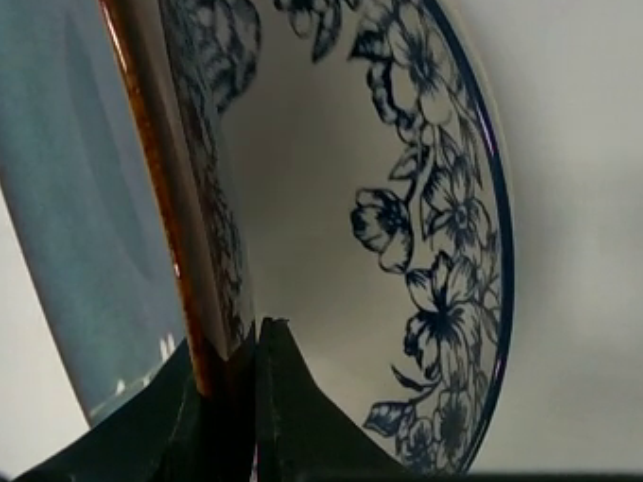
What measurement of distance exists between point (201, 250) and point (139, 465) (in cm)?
3.5

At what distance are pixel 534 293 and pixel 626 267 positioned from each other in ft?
0.086

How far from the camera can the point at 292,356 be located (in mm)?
121

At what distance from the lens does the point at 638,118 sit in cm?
17.9

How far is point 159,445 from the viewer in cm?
8.5

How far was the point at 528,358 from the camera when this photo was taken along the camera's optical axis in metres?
0.209

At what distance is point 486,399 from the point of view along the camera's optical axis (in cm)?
18.7

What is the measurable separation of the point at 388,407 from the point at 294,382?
0.111 meters

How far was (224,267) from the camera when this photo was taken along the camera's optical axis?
112 mm

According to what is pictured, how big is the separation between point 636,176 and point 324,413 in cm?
11.8

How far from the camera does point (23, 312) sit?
1.473 ft

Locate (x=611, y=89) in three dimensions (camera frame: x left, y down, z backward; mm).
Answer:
(-69, -36, -182)

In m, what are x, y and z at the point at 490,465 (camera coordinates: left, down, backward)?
(-0.049, 0.066, -0.222)

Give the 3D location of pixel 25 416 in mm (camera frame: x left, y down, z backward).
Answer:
(193, 115, -474)

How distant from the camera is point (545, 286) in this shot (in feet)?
0.663

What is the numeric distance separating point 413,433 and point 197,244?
12.3 cm

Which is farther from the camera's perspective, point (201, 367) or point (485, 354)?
point (485, 354)

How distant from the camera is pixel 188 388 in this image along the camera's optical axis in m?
0.105

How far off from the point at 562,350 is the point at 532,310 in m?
0.013
